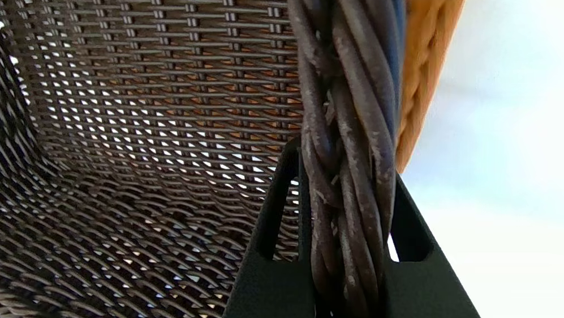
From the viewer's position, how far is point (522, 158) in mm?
275

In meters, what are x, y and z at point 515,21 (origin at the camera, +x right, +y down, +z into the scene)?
(0.163, -0.096, 0.247)

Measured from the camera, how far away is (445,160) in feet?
1.007

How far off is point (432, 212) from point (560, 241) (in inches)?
3.89

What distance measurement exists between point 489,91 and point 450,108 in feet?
0.099

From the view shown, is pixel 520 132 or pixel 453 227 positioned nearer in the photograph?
pixel 520 132

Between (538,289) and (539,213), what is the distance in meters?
0.074

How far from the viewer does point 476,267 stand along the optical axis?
0.327 meters

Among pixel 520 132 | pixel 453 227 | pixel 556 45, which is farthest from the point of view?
pixel 453 227

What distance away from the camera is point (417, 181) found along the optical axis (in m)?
0.327

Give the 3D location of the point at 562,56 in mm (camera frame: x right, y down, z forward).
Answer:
(191, -70, 241)

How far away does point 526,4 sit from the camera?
0.790 feet

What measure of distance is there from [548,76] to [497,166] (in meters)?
0.076

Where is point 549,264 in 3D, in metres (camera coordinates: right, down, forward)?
(0.223, 0.088, 0.293)

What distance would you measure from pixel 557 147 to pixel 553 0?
10.3 centimetres

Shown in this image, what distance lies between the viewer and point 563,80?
0.804 ft

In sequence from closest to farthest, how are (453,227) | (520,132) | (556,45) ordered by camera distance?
1. (556,45)
2. (520,132)
3. (453,227)

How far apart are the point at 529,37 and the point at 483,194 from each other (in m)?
0.127

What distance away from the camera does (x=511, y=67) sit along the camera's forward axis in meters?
0.258

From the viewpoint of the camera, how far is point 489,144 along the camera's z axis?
0.285m

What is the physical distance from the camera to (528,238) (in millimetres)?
294

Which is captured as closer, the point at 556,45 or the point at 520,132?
the point at 556,45
